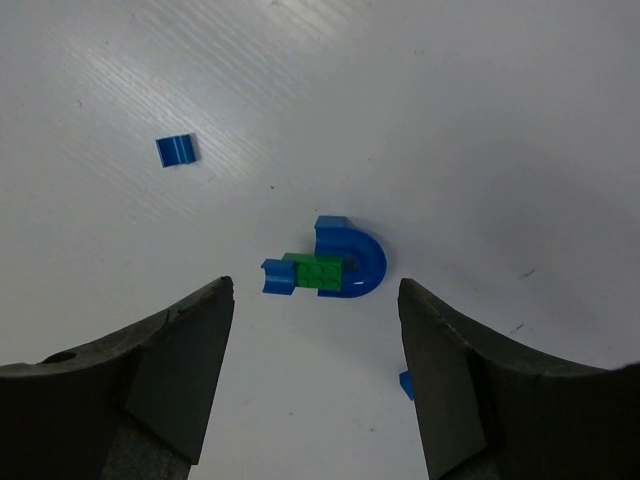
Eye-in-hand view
Suppose the green brick at <318, 272> is dragged straight away from the blue lego at <174, 149>. Which way does it move in the camera's view, right or left?

Right.

From the camera's perspective, should a hand pushing the blue lego at <174, 149> sideways away from the gripper start on its left or right side?

Right.

Scanning this photo from bottom to top, which of the green brick at <318, 272> or the blue lego at <174, 149> do you reach last?

The blue lego.

